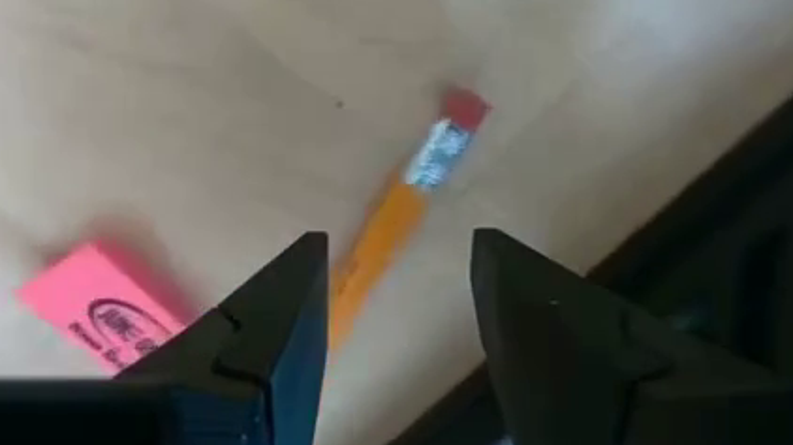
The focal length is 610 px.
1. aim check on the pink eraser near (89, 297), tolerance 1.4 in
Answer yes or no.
no
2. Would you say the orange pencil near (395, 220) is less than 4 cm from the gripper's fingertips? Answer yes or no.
yes
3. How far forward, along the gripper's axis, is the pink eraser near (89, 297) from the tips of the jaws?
Roughly 14 mm.
